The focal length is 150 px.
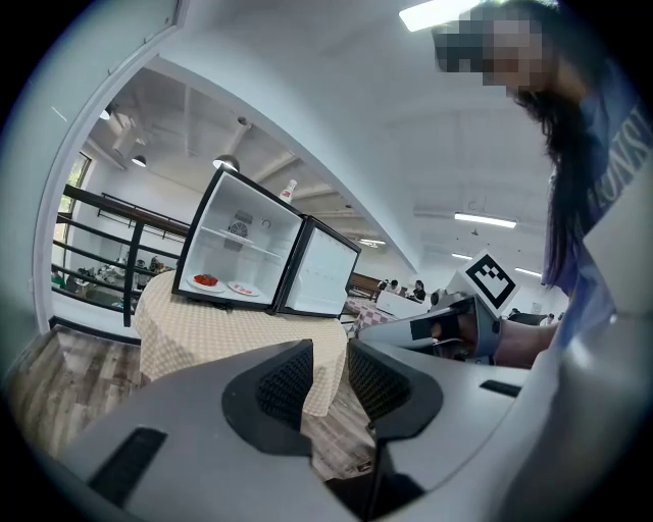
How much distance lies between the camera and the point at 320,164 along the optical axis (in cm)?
162.8

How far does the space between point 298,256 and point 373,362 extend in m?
0.612

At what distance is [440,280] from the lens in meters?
4.929

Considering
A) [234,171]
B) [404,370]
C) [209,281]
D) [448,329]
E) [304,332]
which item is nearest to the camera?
[404,370]

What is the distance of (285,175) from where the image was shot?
4047 mm

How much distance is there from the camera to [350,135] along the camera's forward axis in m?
1.839

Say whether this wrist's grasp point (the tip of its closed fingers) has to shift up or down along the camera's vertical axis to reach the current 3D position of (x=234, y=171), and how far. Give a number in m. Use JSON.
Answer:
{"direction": "up", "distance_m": 0.371}

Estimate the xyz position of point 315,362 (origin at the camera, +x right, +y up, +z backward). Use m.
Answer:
(-0.037, -0.312, -0.431)

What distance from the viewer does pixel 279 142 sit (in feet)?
4.547

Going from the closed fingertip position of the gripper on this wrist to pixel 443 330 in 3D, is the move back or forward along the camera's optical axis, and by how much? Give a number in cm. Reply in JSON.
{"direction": "forward", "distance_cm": 2.5}

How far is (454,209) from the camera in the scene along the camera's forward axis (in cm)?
322.3

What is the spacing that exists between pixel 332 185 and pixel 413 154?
184.4 cm

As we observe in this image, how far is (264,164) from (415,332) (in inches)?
191.08

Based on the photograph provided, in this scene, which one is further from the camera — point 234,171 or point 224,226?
point 224,226

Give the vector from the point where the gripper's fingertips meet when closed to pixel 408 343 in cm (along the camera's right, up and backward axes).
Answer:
(7.4, -2.8, -2.5)

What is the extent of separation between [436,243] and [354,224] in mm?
3150

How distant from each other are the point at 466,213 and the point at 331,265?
3155 millimetres

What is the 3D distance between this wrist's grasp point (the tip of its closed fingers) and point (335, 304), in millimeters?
768

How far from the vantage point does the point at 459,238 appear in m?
4.007

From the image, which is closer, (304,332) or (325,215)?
(304,332)

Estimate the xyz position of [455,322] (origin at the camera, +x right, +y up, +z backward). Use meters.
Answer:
(0.139, -0.066, -0.133)

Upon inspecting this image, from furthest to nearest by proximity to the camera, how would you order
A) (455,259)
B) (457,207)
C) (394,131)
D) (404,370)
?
(455,259), (457,207), (394,131), (404,370)

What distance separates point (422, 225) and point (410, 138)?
116.36 inches

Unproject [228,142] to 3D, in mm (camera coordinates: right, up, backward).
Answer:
(-2350, 2855, -2712)

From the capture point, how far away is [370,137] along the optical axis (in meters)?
2.126

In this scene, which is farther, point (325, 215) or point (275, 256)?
point (325, 215)

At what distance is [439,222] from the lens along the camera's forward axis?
3818 millimetres
